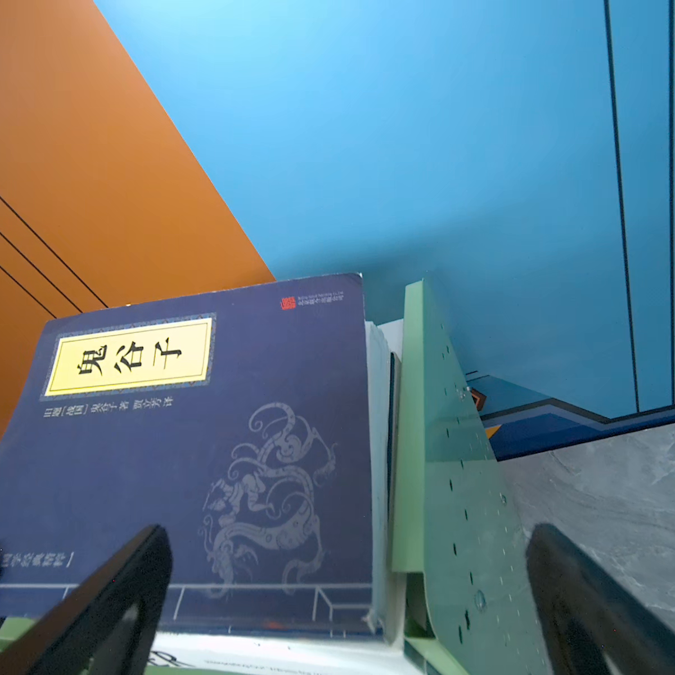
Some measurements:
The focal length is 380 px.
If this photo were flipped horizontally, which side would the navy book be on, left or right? Right
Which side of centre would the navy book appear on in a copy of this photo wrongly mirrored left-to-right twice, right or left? Left
